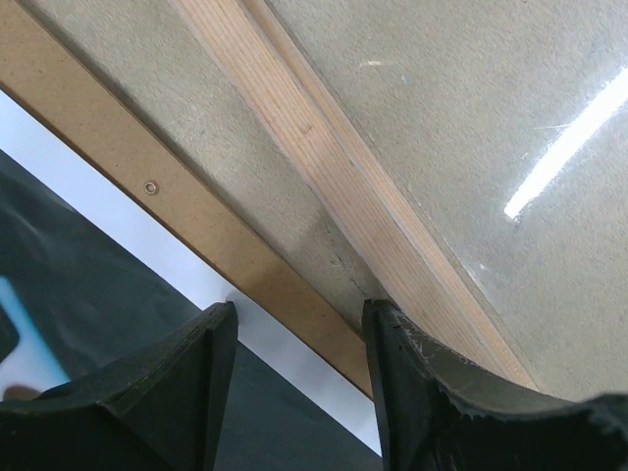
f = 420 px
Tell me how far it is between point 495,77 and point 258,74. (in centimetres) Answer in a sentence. The distance from point 495,77 to point 258,74 is 7.0 cm.
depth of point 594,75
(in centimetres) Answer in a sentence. The camera sees point 594,75 at a depth of 12.2 cm.
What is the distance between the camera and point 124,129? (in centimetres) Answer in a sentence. Point 124,129 sits 13.7 cm from the camera.
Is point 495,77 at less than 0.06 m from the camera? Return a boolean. false
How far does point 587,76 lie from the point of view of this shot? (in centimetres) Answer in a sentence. Point 587,76 is at a depth of 12.2 cm.
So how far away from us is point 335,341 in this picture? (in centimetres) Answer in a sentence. Along the camera's viewing axis, point 335,341 is 15.3 cm out.
